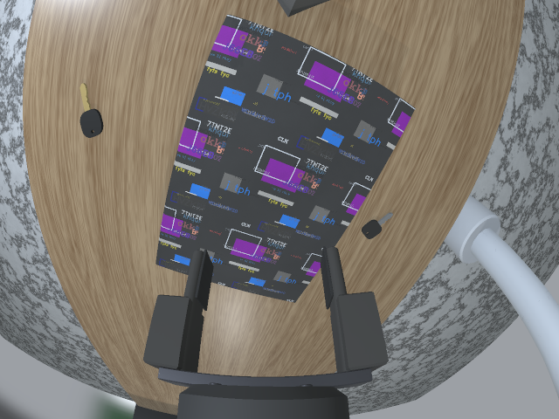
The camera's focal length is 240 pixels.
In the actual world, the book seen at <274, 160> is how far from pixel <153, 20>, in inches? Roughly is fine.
7

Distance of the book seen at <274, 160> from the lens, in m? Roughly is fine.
0.18

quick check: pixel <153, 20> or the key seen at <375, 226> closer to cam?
pixel <153, 20>

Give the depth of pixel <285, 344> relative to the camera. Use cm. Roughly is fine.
38

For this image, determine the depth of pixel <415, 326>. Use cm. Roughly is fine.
169

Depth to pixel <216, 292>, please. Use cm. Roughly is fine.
30

